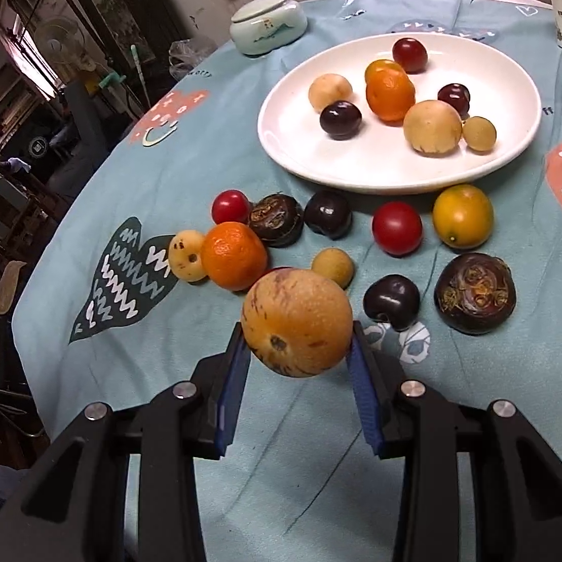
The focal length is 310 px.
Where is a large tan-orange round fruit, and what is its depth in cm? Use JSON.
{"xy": [297, 323], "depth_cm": 9.9}
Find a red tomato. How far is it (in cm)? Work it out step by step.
Position in the image: (397, 228)
Endpoints: (390, 201), (404, 256)
Size in the image = √((404 - 390)² + (256 - 201)²) = 57 px
Physical size ≈ 3.4 cm
Depth = focal length × physical size / size in the image = 310 × 3.4 / 57 = 18.5 cm
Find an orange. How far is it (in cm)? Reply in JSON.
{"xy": [389, 94], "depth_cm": 21.7}
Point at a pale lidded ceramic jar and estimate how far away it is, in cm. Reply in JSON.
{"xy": [269, 25], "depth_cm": 39.6}
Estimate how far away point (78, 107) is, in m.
1.495
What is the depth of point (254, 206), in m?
0.233
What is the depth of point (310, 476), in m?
0.135
